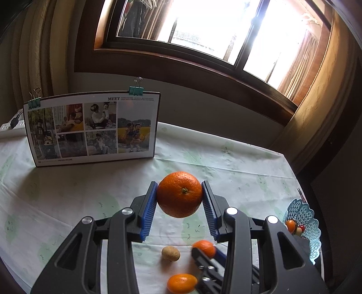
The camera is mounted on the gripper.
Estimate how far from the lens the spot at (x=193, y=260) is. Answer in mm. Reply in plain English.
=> Roughly 178 mm from the viewpoint.
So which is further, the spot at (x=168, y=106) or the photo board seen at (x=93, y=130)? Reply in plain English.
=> The spot at (x=168, y=106) sits farther back.
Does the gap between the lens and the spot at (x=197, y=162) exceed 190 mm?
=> yes
